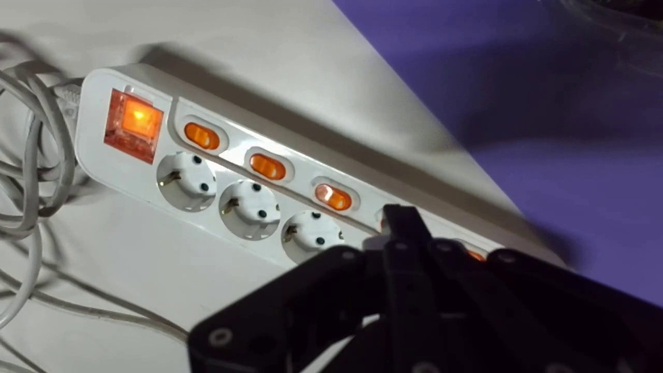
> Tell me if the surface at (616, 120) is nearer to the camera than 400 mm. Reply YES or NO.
YES
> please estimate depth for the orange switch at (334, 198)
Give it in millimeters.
218 mm
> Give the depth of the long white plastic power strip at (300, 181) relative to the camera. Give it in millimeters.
221 mm
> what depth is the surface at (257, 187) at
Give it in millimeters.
246 mm
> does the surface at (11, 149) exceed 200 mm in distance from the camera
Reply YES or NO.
YES
